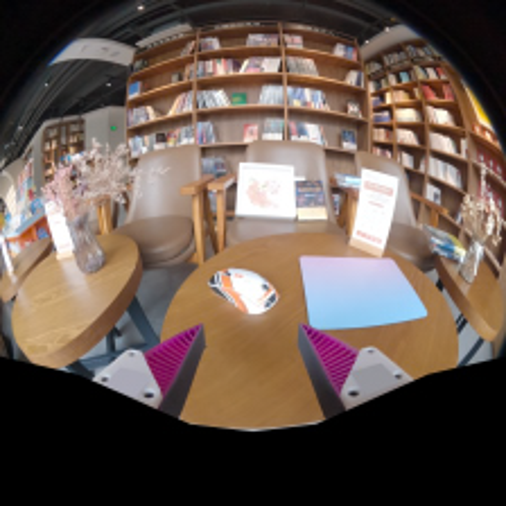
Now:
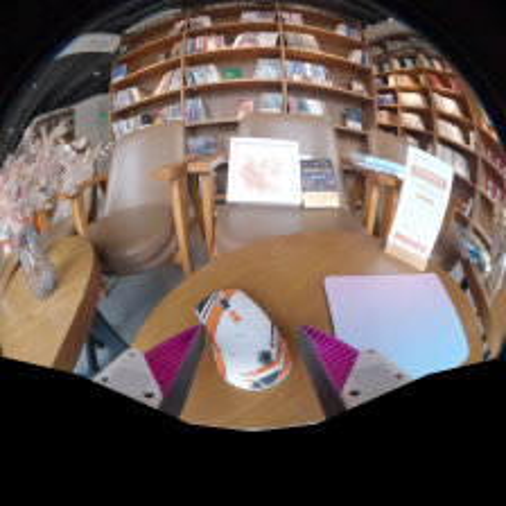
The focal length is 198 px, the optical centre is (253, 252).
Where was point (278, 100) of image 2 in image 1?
[280, 125]
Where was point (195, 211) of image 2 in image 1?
[207, 223]
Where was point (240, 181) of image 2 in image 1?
[246, 199]
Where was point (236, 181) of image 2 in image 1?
[243, 199]
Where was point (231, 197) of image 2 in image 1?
[239, 212]
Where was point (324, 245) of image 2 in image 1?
[303, 240]
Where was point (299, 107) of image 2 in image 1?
[298, 131]
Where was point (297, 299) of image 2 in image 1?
[281, 266]
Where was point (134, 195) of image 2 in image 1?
[155, 207]
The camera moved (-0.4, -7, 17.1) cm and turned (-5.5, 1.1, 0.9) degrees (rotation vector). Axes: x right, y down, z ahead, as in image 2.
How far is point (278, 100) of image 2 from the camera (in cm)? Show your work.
Match in image 1: (280, 125)
Lens distortion: too large to triangulate
Estimated depth ≈ 124.2 cm
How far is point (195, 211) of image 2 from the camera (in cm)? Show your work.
Match in image 1: (207, 223)
Lens distortion: small
Without the rotation = (207, 223) rotated by (5.5, -1.1, -0.9) degrees = (201, 204)
Disparity in y = 204 − 211 = -7 px, too small to triangulate
Estimated depth ≈ 103.4 cm
